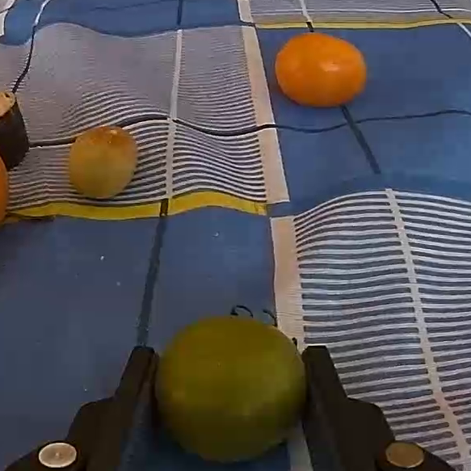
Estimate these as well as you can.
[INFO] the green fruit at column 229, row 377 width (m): 0.03
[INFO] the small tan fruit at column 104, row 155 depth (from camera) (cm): 17
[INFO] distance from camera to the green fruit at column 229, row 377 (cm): 10
